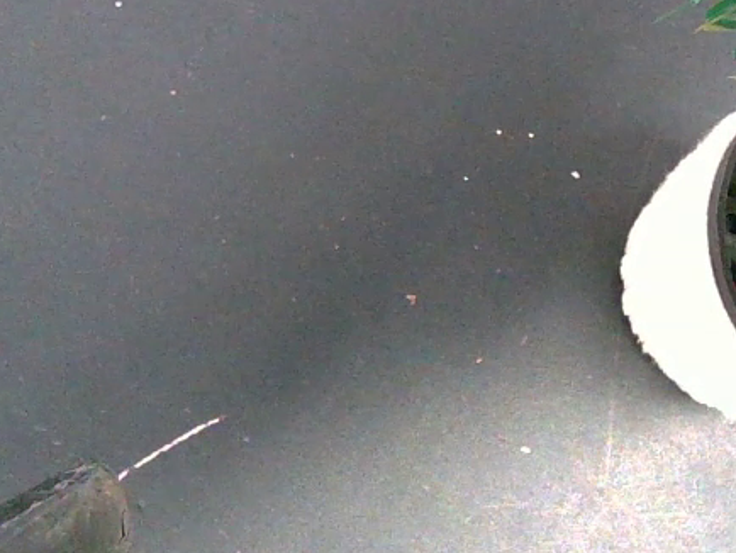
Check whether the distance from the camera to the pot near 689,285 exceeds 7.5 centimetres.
yes
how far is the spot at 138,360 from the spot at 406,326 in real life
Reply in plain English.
roughly 8.3 centimetres
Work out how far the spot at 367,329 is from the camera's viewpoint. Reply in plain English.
Around 21.8 centimetres.
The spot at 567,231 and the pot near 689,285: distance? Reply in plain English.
Approximately 6.0 centimetres.
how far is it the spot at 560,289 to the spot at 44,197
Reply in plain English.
Best guess: 17.0 centimetres.
